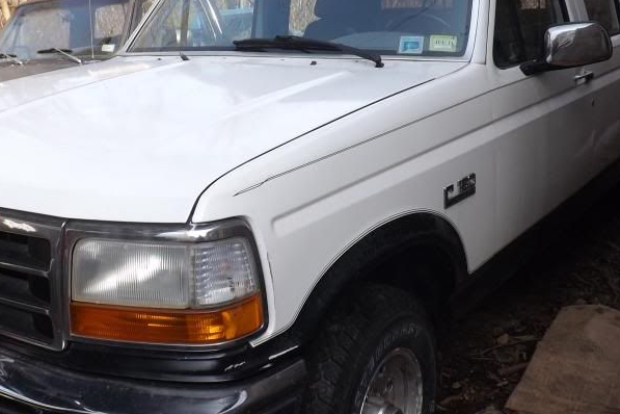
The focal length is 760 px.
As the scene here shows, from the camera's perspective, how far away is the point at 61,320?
6.61 ft

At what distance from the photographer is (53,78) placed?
333cm

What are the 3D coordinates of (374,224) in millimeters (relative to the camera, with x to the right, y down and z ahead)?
(199, 52, 2371)

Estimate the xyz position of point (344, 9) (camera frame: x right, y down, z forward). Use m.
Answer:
(0.15, -0.87, 3.33)

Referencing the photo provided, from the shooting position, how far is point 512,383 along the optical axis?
11.7 ft

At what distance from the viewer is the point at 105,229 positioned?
192 centimetres

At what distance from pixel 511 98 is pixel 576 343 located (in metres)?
1.20

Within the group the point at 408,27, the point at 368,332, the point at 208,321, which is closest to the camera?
the point at 208,321

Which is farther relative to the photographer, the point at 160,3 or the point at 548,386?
the point at 160,3

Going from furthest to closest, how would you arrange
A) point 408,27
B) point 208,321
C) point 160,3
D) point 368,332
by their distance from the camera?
point 160,3 → point 408,27 → point 368,332 → point 208,321

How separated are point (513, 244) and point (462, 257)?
56 cm

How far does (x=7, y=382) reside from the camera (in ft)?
6.84

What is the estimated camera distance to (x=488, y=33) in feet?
10.0

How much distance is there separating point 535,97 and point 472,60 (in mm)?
537

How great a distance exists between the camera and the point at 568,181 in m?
3.83

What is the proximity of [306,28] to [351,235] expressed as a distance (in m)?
1.42

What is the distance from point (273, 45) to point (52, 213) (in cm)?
162

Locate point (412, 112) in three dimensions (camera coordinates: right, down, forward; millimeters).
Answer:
(348, -319, 2577)

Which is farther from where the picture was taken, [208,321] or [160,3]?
[160,3]

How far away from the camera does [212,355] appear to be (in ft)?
6.46

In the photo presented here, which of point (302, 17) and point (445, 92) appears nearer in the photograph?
point (445, 92)

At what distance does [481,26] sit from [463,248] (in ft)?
2.93

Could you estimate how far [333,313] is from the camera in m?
2.35
